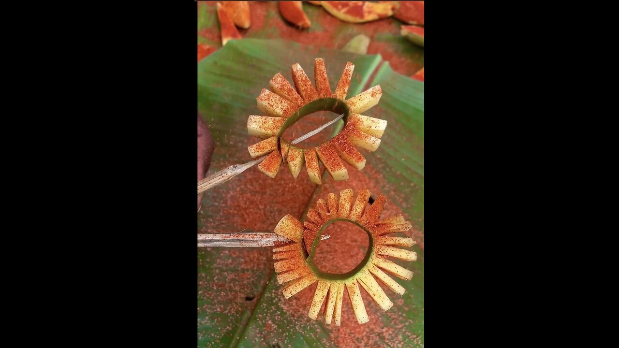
> Do you know how wide the chopped fruit piece seen at 352,280 is?
106 mm
> What depth does the camera see the chopped fruit piece seen at 352,280 at?
629 mm
> Range to the wooden skewer seen at 243,167?
665 mm
